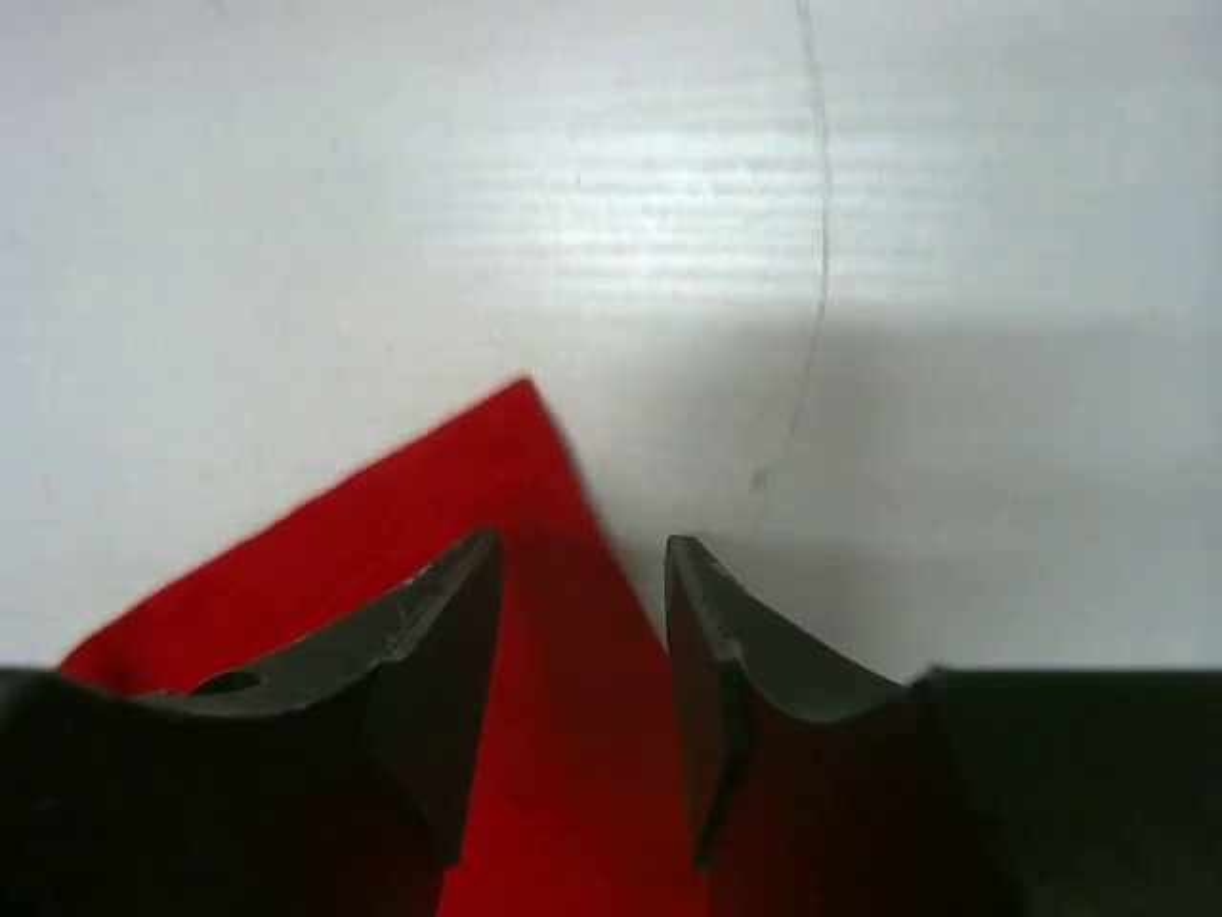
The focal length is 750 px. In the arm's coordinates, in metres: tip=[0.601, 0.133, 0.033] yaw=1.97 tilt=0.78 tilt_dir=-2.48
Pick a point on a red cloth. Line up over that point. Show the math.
Red cloth: pixel (575, 831)
Spot straight below the gripper: (592, 542)
Gap right in the picture ≈ -0.004 m
Gap up in the picture ≈ -0.070 m
Picture right, in the arm's axes = (cos(yaw), sin(yaw)) = (cos(1.97), sin(1.97)) = (-0.389, 0.921)
Picture up, in the arm's axes = (-sin(yaw), cos(yaw)) = (-0.921, -0.389)
Move = gap right × picture right + gap up × picture up = -0.004 × (-0.389, 0.921) + (-0.070) × (-0.921, -0.389) = (0.066, 0.024) m
New position = tip + move = (0.601, 0.133) + (0.066, 0.024) = (0.667, 0.157) m
Distance to move = √(0.066² + 0.024²) = 0.070 m
Lined up to begin with (within 0.02 m)? 0.070 ≥ 0.02, so no
